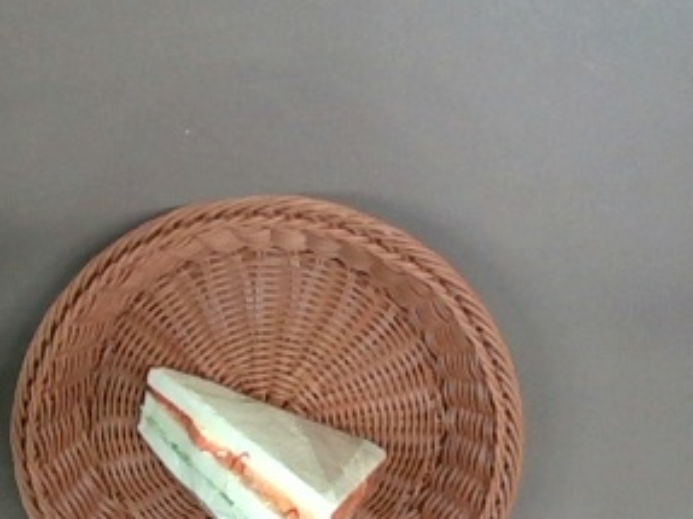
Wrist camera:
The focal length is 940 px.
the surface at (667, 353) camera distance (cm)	59.7
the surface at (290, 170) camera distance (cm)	55.2
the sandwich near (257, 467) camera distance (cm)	48.8
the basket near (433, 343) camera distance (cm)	56.2
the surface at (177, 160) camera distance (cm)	54.5
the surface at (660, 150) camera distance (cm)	56.9
